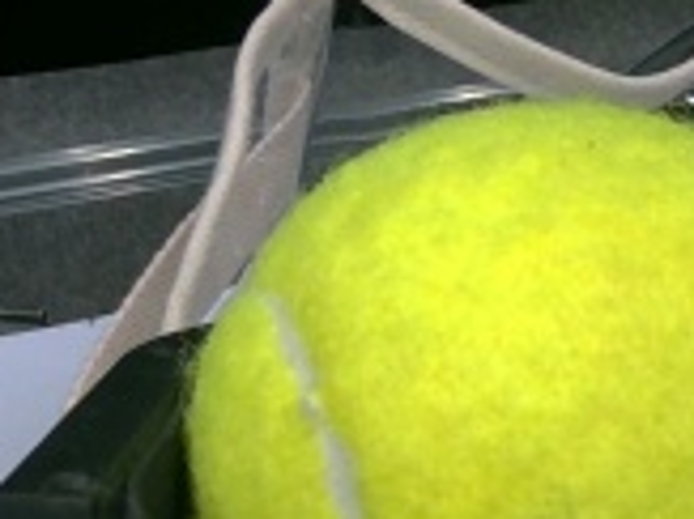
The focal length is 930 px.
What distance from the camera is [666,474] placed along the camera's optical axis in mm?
59

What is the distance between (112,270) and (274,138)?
3.505 ft

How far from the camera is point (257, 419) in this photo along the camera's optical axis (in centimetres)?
7.0

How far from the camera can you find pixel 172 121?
1.356 meters

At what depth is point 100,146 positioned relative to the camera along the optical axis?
1335 millimetres

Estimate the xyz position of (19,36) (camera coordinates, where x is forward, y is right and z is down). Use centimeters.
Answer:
(137.4, -44.9, -30.7)

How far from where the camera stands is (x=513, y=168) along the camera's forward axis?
0.071m

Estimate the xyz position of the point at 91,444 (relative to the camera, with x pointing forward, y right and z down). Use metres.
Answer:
(0.076, -0.020, 0.015)

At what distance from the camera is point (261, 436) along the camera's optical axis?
70mm

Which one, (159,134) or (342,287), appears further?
(159,134)

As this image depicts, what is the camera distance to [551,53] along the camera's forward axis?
0.179 meters

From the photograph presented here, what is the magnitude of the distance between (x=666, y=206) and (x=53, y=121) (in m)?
1.385

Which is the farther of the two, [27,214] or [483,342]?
[27,214]

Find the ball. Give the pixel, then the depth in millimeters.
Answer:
(559,461), 59 millimeters

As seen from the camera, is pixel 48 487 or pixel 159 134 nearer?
pixel 48 487

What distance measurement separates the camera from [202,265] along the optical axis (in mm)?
118
